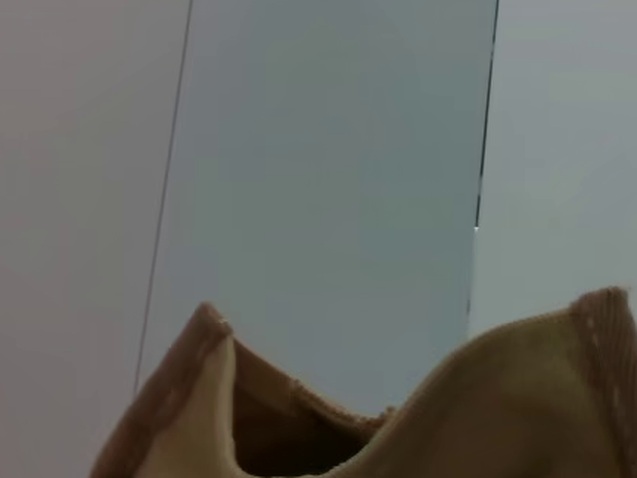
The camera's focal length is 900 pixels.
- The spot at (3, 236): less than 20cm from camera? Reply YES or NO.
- NO.
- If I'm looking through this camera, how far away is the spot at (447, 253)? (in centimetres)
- Seen from the camera, the spot at (447, 253) lies at a depth of 76.4cm.
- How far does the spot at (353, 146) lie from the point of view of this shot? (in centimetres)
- From where the picture was taken, the spot at (353, 146) is about 69.8cm away.
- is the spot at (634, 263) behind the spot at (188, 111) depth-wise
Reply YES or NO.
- YES.
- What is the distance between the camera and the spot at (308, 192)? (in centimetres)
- In camera coordinates, the spot at (308, 192) has a depth of 66.7cm.
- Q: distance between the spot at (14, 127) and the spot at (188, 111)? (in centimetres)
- A string stretched from the spot at (14, 127) to the spot at (188, 111) would measure 12.3cm.
